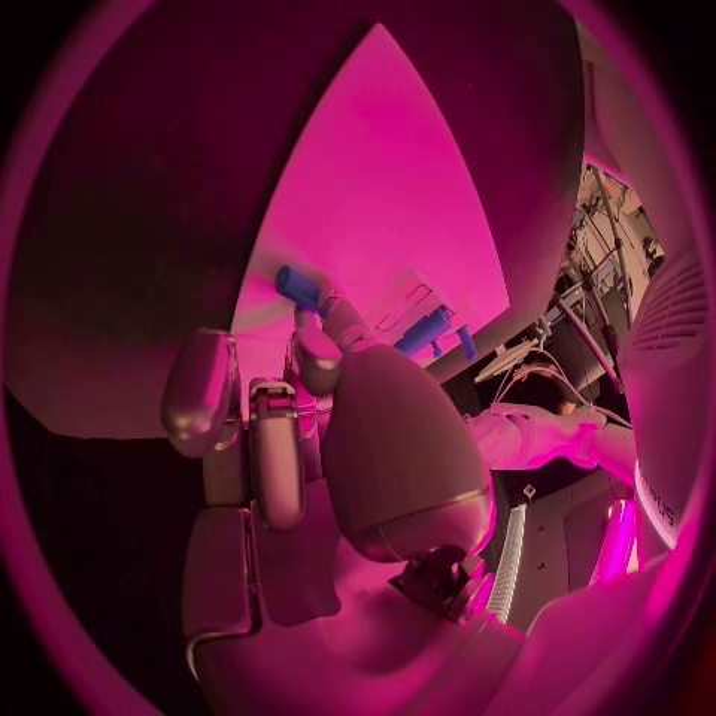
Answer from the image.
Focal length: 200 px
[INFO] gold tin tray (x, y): Not in frame
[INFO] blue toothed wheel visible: N
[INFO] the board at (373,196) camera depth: 0.094m
